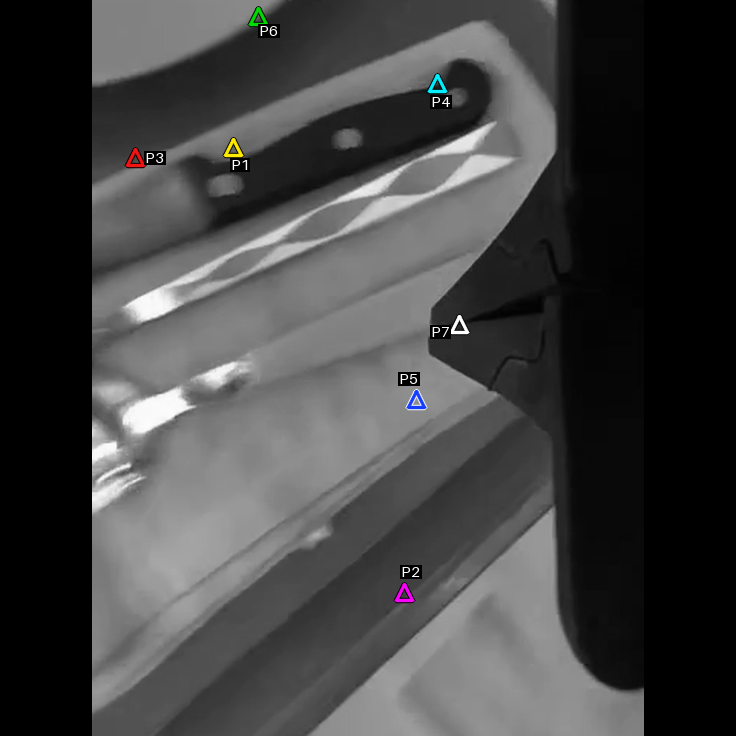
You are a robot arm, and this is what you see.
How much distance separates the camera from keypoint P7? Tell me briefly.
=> That's 9.0 cm.
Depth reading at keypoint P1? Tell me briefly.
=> 16.0 cm or so.
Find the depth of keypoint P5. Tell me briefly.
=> Its depth is about 16.5 cm.
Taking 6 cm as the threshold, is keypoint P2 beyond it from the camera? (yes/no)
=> yes
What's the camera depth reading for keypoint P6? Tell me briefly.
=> About 16.3 cm from the camera.
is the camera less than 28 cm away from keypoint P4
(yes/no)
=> yes
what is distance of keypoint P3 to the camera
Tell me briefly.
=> Somewhere near 15.4 cm.
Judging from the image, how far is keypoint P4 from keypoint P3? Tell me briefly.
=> It's about 10.5 cm.
